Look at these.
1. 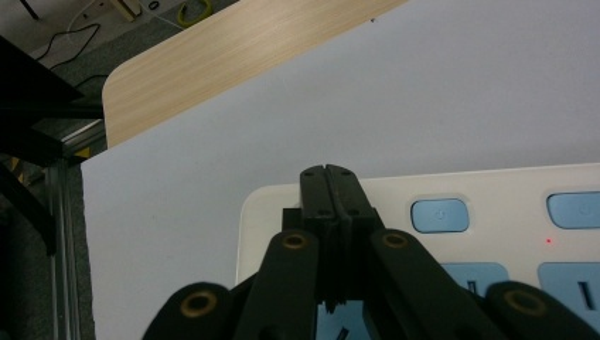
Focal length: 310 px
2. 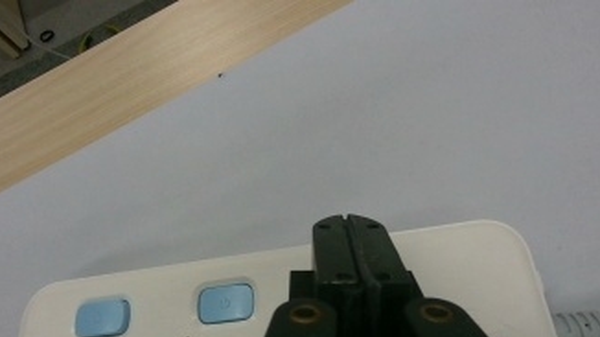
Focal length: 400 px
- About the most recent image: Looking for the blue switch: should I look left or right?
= left
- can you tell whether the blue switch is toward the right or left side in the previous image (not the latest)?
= right
